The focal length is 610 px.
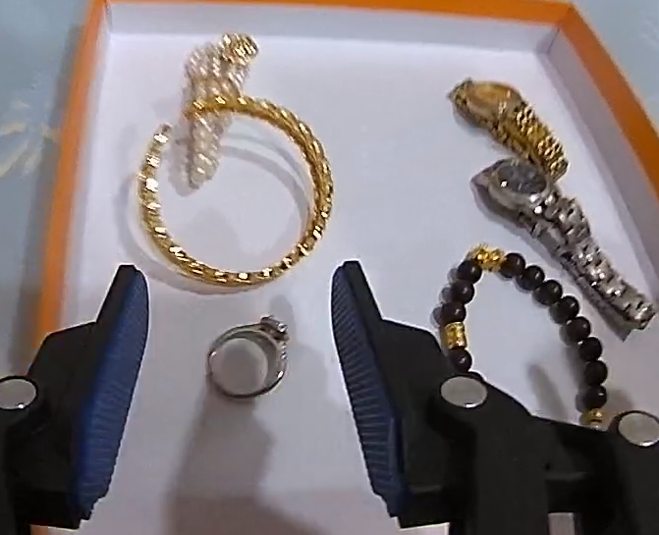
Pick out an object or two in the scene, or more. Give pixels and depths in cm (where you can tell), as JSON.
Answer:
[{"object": "black bead bracelet", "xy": [522, 319]}, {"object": "silver watch", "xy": [562, 231], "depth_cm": 19.9}, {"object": "pearl clip", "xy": [204, 150], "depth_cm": 18.6}, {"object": "silver ring", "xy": [245, 358]}, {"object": "gold watch", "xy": [513, 113], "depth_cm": 22.0}, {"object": "gold bangle", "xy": [238, 191]}]

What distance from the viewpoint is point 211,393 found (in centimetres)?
15.7

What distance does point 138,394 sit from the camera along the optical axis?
152 mm

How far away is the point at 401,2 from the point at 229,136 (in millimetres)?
93

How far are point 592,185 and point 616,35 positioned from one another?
11.9cm

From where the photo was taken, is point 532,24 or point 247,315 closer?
point 247,315

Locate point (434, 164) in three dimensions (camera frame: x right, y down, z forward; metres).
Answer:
(0.038, -0.036, 0.215)

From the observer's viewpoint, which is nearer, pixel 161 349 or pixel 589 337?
pixel 161 349

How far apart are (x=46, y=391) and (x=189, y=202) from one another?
0.366ft

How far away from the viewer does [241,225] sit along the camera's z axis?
0.609 ft

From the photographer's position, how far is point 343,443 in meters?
0.159

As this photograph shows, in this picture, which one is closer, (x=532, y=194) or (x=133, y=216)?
(x=133, y=216)

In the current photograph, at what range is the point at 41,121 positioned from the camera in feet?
0.614

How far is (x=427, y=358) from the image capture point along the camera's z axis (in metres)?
0.095

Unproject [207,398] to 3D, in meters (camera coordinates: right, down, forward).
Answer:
(-0.031, 0.036, 0.157)

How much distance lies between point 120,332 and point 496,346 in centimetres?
12.1

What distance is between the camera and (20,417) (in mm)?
74

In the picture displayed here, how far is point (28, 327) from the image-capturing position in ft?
0.503
